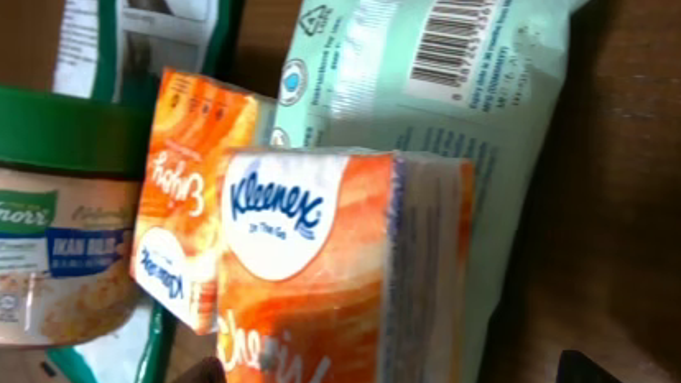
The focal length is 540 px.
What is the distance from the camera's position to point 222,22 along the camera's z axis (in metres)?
0.200

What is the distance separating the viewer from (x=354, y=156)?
0.312 ft

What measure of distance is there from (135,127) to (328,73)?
0.086 meters

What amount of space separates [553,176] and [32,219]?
0.510ft

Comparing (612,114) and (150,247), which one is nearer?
(612,114)

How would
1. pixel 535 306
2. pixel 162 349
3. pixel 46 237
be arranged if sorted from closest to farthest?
pixel 535 306
pixel 46 237
pixel 162 349

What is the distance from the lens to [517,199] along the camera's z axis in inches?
4.39

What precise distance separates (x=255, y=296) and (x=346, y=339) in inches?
0.96

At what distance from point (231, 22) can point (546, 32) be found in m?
0.129

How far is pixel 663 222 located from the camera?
10.2cm

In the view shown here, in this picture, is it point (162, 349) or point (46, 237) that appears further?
point (162, 349)

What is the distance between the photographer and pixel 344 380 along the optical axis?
9.5 cm

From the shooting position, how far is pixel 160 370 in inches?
8.69

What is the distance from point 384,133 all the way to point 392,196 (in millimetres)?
36

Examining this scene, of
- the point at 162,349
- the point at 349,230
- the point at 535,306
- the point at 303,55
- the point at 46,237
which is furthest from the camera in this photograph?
the point at 162,349

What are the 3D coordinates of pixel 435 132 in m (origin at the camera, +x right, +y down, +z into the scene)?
(0.020, -0.013, 0.114)

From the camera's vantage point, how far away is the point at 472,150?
0.359 ft

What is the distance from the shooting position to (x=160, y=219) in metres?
0.176

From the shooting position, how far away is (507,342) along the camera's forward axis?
0.404 ft

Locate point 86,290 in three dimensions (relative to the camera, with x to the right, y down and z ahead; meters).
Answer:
(-0.085, 0.033, 0.185)

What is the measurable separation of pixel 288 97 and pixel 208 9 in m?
0.079

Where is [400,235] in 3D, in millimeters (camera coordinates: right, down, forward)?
(10, 8, 90)

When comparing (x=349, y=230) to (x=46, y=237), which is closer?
(x=349, y=230)
